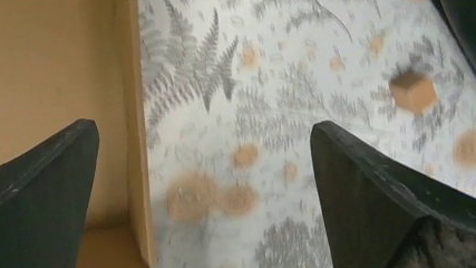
(1) Measuring sideways from the small wooden cube at pixel x=413, y=87, which edge of the frame, right or left, could a ruler reach in the shortest distance?
Solution: right
(2) If we cropped this photo down to only its left half, would the small wooden cube at pixel x=413, y=87 still be in it?
Solution: no
